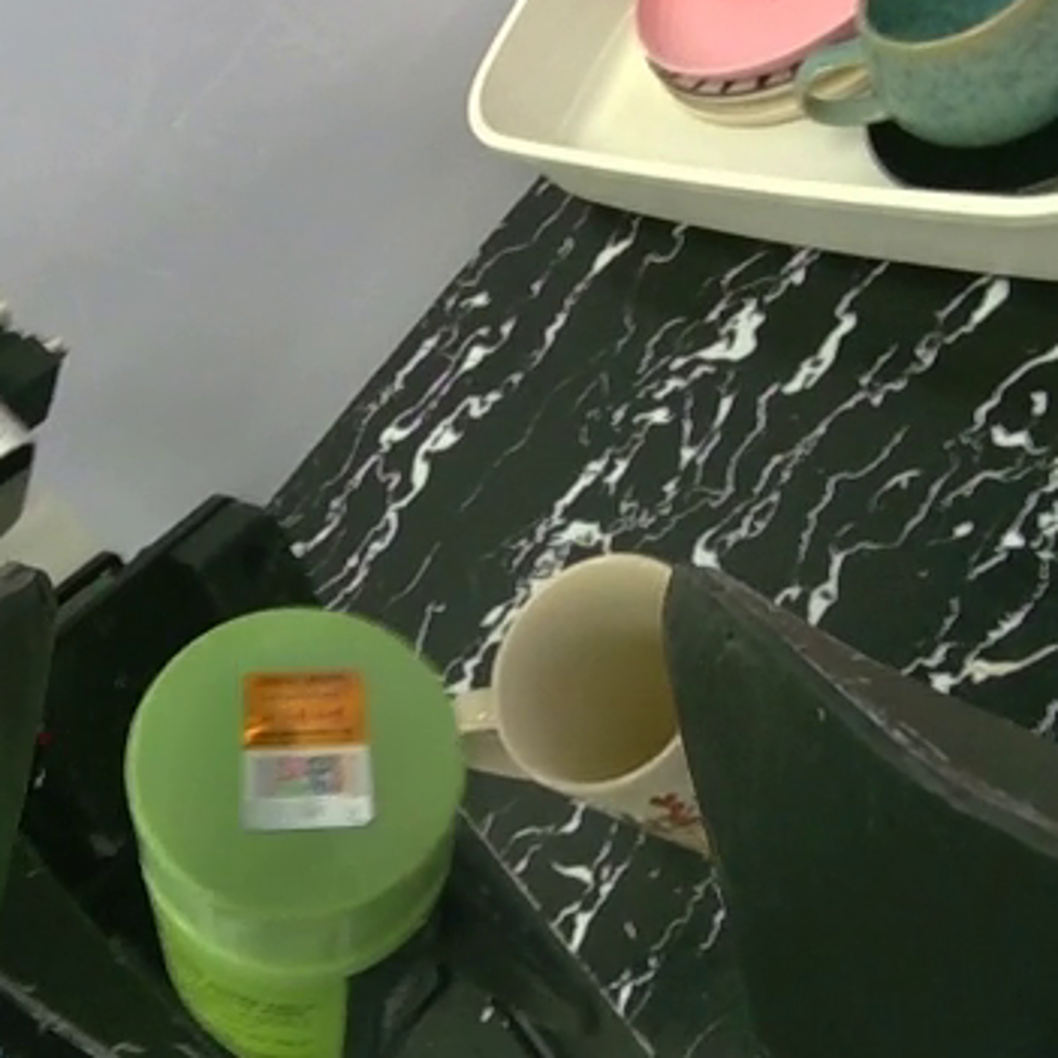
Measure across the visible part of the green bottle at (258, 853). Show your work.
Physical size ~ 4.5 cm
Opposite edges: (146, 876), (454, 814)
Size in pixels = sqrt((454 - 146)**2 + (876 - 814)**2) = 314 px
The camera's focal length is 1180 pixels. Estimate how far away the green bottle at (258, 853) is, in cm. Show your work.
Distance from the camera = focal length * physical size / size in pixels = 1180 * 4.5 / 314 = 16.9 cm
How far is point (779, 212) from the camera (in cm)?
62.0
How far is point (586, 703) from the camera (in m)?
0.479
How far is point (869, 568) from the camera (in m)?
0.535
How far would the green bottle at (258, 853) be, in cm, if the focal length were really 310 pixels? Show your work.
Distance from the camera = focal length * physical size / size in pixels = 310 * 4.5 / 314 = 4.4 cm
